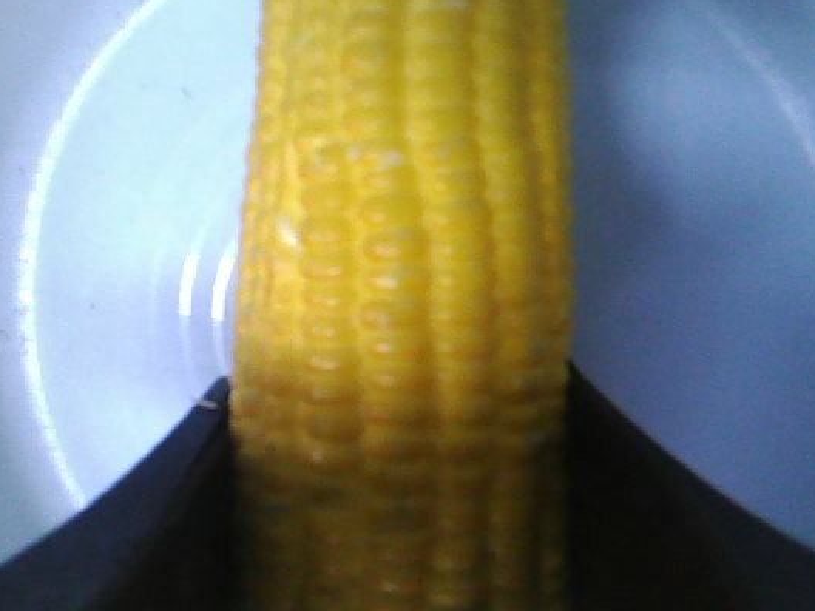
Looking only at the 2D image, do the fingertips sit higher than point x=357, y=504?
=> Yes.
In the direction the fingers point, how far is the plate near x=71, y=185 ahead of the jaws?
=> Still 43 millimeters.
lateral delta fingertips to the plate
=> 64 millimeters left to line up with the plate.
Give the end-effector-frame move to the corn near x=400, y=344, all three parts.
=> 1 millimeter left, 28 millimeters up and 23 millimeters back.
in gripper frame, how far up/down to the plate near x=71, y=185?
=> The TCP, moving up or down in the gripper's frame to center on the plate near x=71, y=185, needs to go 26 millimeters up.
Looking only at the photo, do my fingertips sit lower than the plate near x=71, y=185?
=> Yes.
